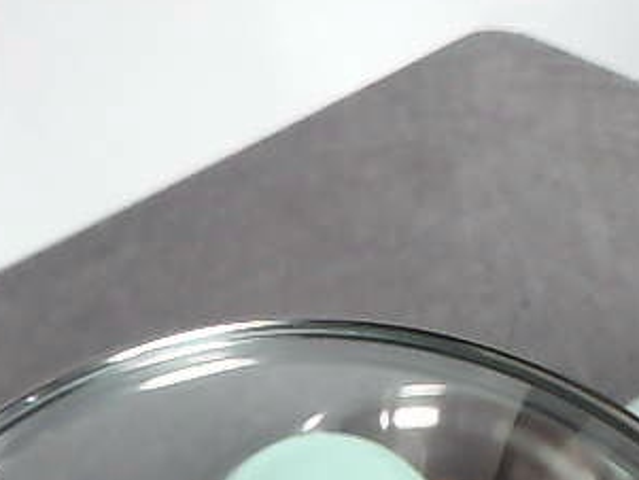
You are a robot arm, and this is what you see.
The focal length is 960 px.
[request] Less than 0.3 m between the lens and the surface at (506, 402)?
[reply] Yes.
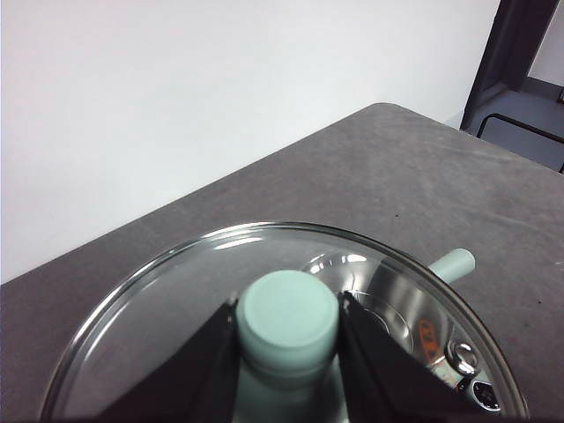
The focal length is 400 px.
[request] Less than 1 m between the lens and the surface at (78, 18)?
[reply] Yes.
